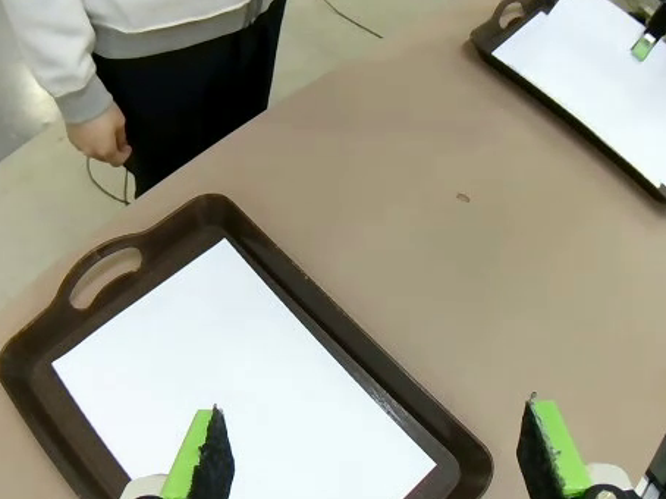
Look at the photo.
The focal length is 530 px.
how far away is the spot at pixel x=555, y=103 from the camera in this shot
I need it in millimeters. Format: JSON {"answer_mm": 658}
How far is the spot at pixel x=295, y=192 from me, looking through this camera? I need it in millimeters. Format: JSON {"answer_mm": 568}
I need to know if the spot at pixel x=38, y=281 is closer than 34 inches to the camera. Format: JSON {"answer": true}
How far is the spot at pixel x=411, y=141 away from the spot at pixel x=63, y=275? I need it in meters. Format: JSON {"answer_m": 0.417}
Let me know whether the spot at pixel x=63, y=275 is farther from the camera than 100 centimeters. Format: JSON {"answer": false}
